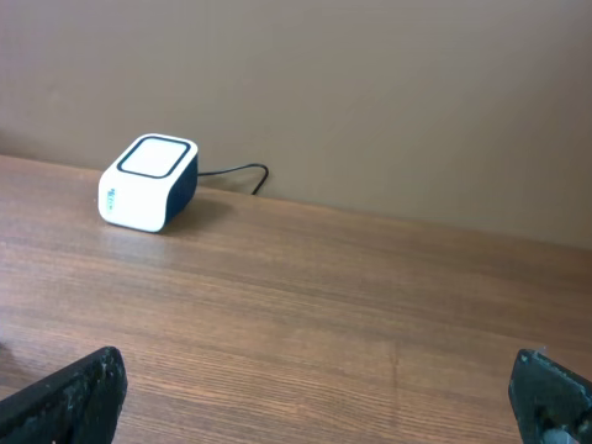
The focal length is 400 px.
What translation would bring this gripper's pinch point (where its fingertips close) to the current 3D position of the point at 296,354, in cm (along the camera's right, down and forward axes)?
(-0.4, 8.0, 25.1)

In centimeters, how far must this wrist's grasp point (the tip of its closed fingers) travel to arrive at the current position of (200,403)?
23.1

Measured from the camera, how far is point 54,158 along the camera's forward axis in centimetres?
67.3

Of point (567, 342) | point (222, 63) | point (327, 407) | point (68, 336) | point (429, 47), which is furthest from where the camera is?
point (222, 63)

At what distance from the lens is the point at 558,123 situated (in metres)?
0.546

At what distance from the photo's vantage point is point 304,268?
469mm

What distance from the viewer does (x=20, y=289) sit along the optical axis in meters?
0.381

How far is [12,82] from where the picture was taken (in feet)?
2.055

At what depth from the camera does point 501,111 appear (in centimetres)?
54.9

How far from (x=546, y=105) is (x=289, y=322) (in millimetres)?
469

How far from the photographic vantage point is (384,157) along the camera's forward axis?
59.9cm

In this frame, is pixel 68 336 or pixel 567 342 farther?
pixel 567 342

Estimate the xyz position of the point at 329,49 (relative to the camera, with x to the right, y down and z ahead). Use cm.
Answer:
(4.7, -23.6, 54.6)

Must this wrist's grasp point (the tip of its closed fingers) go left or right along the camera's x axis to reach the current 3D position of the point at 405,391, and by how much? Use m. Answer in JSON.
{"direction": "right", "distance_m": 0.084}

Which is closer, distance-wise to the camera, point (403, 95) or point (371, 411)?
point (371, 411)

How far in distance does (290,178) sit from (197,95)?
183 mm

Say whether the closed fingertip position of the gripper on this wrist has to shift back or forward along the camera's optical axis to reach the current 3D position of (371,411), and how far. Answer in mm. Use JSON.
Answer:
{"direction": "forward", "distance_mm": 207}

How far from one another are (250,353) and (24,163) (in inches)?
21.10

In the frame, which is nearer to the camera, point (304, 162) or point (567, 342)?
point (567, 342)

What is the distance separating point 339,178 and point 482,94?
23.6 cm

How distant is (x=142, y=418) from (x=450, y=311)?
31.3cm

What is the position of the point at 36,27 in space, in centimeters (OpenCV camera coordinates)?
(-36.9, -27.7, 58.6)

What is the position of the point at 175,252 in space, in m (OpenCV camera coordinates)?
(-0.137, 0.035, 0.467)

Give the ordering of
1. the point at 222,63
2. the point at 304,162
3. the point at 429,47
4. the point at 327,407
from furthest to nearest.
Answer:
1. the point at 304,162
2. the point at 222,63
3. the point at 429,47
4. the point at 327,407

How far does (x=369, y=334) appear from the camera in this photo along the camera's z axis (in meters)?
0.379

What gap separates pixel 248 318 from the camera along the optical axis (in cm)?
38.0

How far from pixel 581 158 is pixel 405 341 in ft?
1.382
